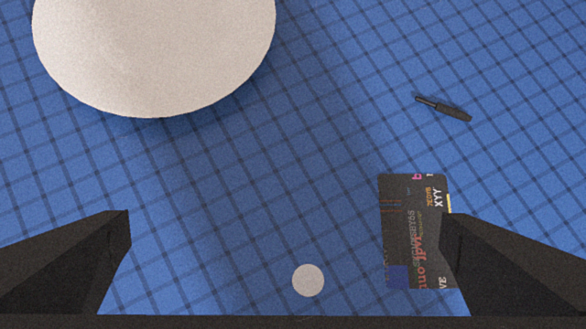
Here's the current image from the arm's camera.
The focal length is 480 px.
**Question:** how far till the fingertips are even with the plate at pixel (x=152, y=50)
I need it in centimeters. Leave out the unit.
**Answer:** 24.8

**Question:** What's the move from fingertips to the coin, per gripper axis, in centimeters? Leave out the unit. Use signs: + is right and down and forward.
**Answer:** [1.4, 10.8, 14.0]

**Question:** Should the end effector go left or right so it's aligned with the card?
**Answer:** right

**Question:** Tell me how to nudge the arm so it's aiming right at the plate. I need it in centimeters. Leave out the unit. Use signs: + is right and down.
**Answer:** [-10.9, -3.8]

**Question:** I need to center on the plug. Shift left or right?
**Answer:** right

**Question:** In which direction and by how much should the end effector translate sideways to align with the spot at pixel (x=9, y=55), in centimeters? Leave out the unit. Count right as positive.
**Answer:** -22.1

